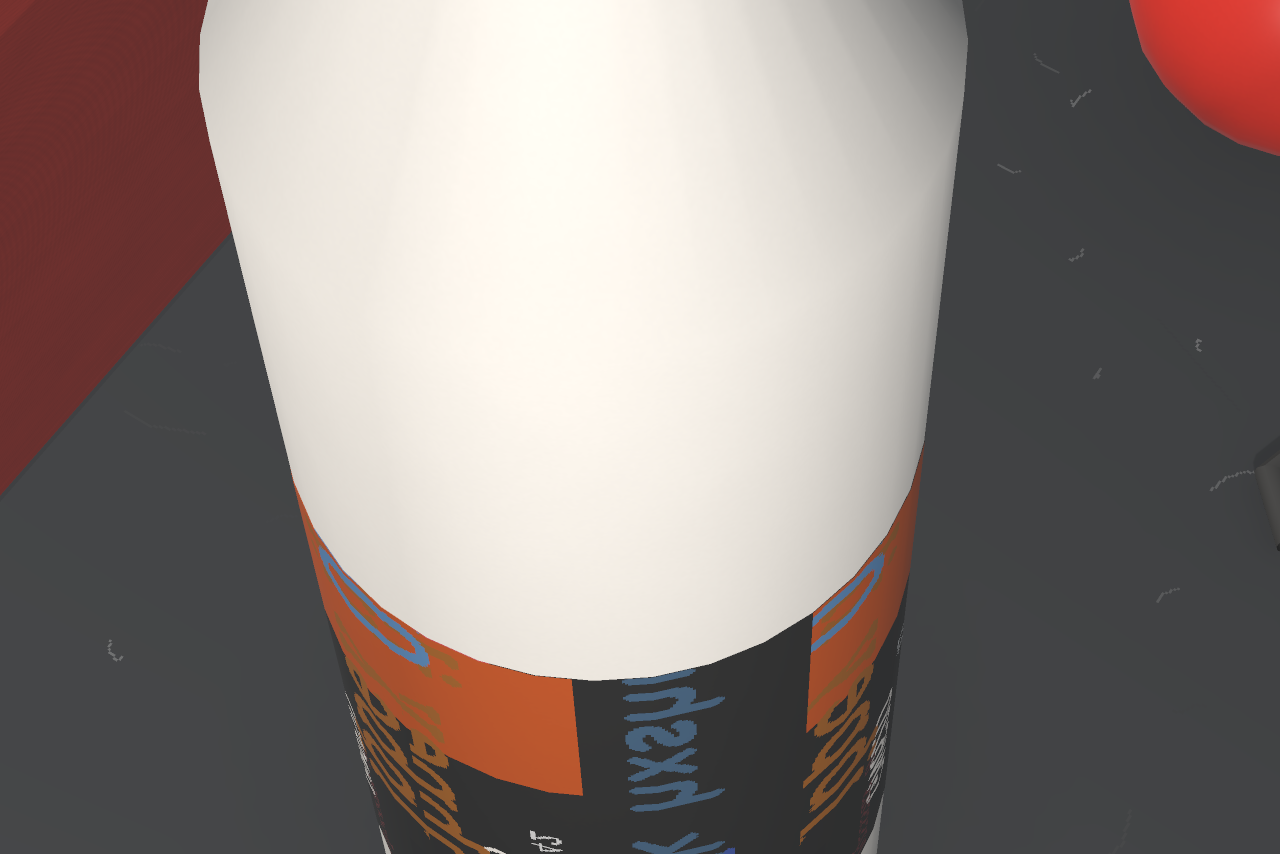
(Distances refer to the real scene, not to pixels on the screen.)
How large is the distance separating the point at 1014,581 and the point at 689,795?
0.160m

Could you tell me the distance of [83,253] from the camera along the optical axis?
128.8 centimetres

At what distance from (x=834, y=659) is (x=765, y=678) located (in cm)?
1.6

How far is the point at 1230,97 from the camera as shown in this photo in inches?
22.96

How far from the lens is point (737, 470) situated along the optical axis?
1.148 ft

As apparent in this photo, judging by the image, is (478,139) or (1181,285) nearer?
(478,139)

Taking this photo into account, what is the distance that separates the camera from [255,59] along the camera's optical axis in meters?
0.328

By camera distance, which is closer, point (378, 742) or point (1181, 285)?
point (378, 742)

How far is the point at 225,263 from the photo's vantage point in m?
0.611

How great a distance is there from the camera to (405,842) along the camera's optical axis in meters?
0.478

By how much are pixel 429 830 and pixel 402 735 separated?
3.2 centimetres

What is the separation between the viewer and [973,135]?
0.622 m

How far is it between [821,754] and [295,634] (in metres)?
0.159

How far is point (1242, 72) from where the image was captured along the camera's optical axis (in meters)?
0.576

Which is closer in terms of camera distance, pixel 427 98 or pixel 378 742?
pixel 427 98

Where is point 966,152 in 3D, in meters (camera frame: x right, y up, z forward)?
(0.067, 0.056, 0.620)

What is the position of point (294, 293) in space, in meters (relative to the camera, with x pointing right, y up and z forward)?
(-0.039, 0.015, 0.337)

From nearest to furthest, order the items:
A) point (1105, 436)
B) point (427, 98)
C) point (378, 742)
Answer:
point (427, 98)
point (378, 742)
point (1105, 436)

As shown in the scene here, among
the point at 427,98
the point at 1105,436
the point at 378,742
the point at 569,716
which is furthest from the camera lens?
the point at 1105,436

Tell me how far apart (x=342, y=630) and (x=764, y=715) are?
61 mm

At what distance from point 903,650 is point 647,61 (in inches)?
10.77

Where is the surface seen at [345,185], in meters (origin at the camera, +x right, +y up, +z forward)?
(-0.031, 0.026, 0.321)

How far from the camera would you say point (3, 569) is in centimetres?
57.6
